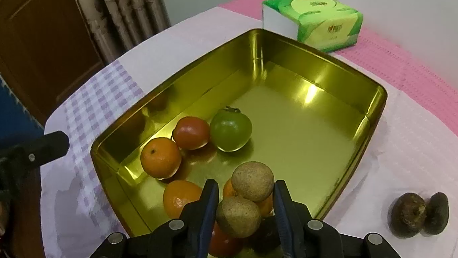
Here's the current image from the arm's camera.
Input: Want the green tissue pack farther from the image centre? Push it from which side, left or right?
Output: left
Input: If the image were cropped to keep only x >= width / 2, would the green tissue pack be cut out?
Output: no
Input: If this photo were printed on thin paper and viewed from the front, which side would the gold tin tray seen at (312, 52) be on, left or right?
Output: right
